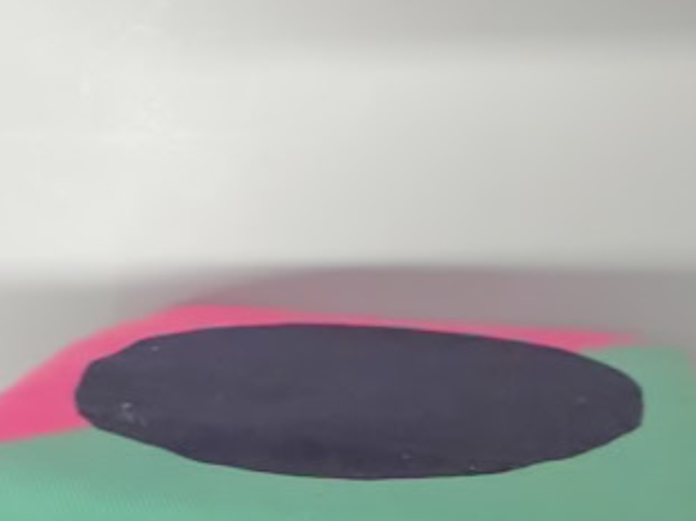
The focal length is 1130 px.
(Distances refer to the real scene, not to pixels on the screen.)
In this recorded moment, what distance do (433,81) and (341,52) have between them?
13 millimetres

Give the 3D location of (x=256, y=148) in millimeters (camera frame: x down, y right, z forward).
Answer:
(-15, -13, 158)

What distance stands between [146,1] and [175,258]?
3.4 cm

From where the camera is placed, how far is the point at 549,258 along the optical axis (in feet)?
0.522

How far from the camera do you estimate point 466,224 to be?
159 millimetres

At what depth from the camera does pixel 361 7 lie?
0.505 feet

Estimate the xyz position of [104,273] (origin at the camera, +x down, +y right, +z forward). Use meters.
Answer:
(0.002, -0.035, 0.163)

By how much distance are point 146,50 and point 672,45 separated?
2.75 inches

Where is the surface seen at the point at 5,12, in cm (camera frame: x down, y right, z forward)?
(-3.2, -4.5, 15.7)

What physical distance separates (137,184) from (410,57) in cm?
4.1

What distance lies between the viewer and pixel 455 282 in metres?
0.161

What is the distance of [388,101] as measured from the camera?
0.512 ft

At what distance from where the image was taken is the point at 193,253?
0.162 m

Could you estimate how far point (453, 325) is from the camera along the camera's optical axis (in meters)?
0.159

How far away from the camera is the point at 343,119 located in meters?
0.157

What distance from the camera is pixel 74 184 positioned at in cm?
16.1

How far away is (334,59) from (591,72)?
0.034 metres
